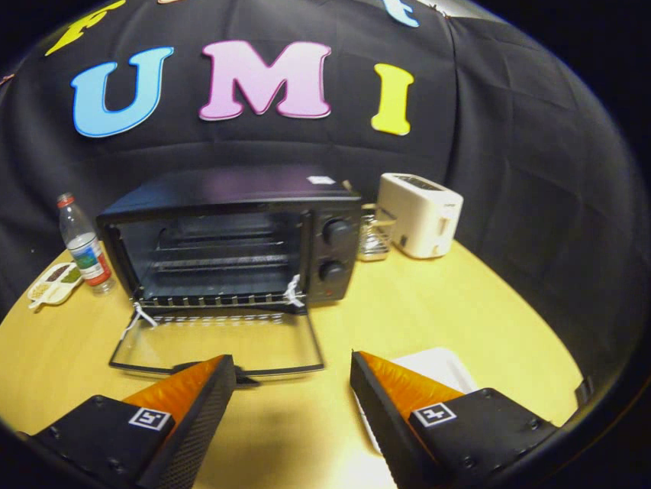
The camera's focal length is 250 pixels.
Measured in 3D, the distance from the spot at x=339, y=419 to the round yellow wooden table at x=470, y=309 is 32.8cm.
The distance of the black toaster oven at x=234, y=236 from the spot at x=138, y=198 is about 20.3cm.
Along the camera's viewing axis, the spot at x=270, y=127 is 60.2cm out.
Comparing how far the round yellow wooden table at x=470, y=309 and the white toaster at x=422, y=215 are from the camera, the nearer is the round yellow wooden table.
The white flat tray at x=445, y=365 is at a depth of 27.1cm.
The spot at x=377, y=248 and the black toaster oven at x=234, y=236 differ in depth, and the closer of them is the black toaster oven at x=234, y=236.
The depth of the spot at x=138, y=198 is 26.0cm.
